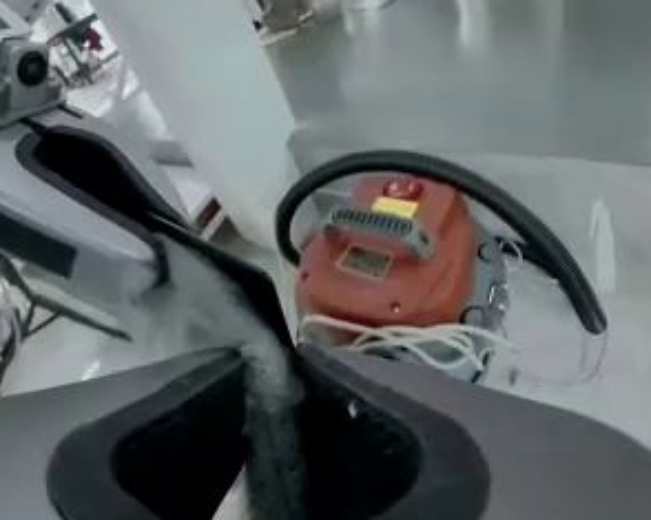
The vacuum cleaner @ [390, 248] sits 40.6 cm from the camera.
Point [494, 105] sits 72.1 cm from the camera.
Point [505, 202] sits 44.3 cm from the camera.
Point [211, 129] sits 71.5 cm from the camera.
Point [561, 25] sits 85.0 cm from the camera.
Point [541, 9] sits 95.4 cm from the camera.
